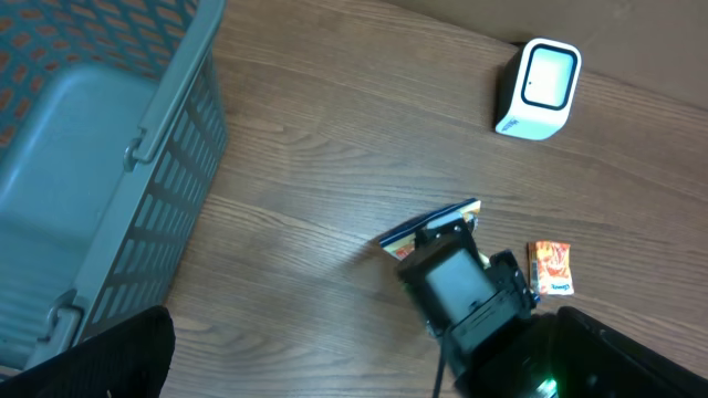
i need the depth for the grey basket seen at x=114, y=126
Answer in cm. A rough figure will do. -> About 47 centimeters.
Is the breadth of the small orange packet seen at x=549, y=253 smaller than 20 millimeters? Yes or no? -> No.
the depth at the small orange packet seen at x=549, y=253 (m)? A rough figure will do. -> About 0.51 meters.
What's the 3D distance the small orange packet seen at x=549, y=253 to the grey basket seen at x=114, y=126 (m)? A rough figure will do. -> About 0.62 meters.
